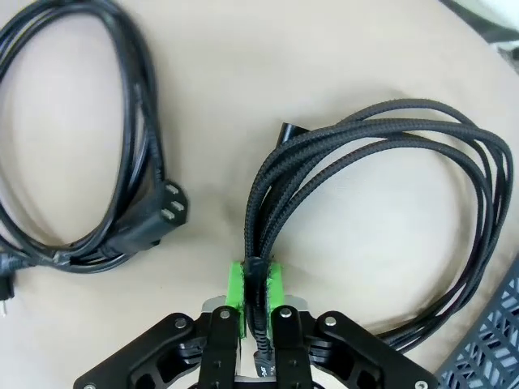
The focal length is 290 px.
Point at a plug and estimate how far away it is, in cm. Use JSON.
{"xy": [160, 212], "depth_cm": 11.5}
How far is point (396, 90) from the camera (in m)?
0.137
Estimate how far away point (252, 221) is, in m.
0.139
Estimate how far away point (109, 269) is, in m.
0.149
